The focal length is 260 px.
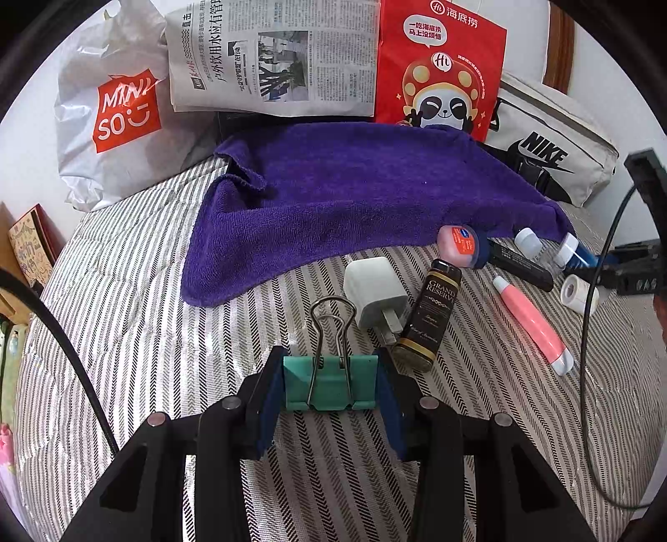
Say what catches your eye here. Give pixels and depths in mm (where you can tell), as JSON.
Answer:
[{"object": "newspaper", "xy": [271, 57]}, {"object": "red panda bag", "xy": [437, 66]}, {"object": "green binder clip", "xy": [329, 382], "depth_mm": 107}, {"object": "white Nike bag", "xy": [550, 155]}]

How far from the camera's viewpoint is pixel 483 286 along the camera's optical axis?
6.35 inches

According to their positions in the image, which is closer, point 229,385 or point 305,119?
point 229,385

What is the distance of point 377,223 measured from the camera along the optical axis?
0.163m

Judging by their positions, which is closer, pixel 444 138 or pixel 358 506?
pixel 358 506

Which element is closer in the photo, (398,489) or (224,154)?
(398,489)

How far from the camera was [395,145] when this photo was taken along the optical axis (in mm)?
301

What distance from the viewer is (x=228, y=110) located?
0.195 metres

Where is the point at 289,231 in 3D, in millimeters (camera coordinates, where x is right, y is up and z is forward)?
(-24, 34, 148)

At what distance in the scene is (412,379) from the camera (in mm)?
89

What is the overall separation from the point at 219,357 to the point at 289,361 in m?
0.044

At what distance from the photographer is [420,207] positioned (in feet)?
0.520

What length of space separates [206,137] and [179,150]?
0.047 m

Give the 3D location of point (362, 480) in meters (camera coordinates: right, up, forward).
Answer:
(0.015, -0.083, 0.088)

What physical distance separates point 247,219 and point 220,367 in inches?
3.29

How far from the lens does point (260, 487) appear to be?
8.4 centimetres

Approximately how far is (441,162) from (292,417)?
1.121 feet

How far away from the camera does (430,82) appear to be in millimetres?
258
